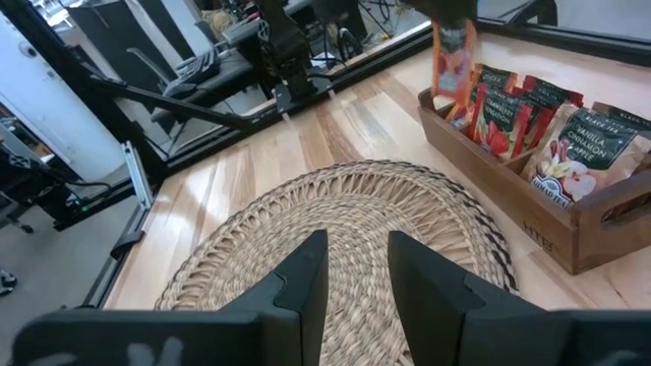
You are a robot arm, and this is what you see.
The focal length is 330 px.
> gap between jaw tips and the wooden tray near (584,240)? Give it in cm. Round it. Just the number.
17
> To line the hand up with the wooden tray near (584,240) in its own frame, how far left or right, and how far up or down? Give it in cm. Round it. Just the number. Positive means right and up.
15, -5
